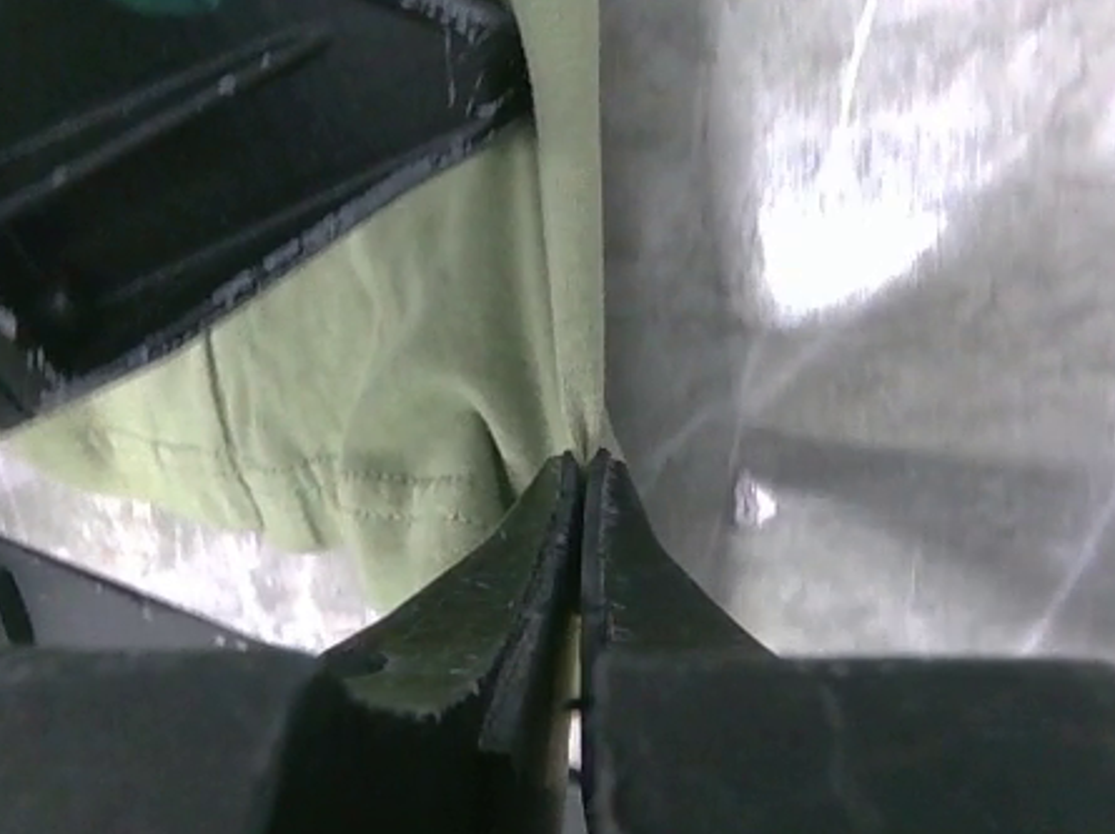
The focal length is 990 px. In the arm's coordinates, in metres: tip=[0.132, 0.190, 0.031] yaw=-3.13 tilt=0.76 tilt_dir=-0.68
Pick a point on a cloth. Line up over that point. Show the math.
Cloth: at (377, 406)
Going straight down, the gripper lands at: (673, 427)
Gap right in the picture ~ -0.064 m
Gap up in the picture ~ -0.011 m, after correcting for the viewing angle (in raw pixels, the point is above the landing spot)
Picture right, in the arm's axes = (cos(yaw), sin(yaw)) = (cos(-3.13), sin(-3.13)) = (-1.000, -0.012)
Picture up, in the arm's axes = (-sin(yaw), cos(yaw)) = (0.012, -1.000)
Move = gap right * picture right + gap up * picture up = -0.064 * (-1.000, -0.012) + (-0.011) * (0.012, -1.000) = (0.064, 0.012) m
New position = tip + move = (0.132, 0.190) + (0.064, 0.012) = (0.196, 0.202) m
Length of the move = sqrt(0.064**2 + 0.012**2) = 0.065 m
Lined up before moving (within 0.02 m)? 0.065 >= 0.02, so no
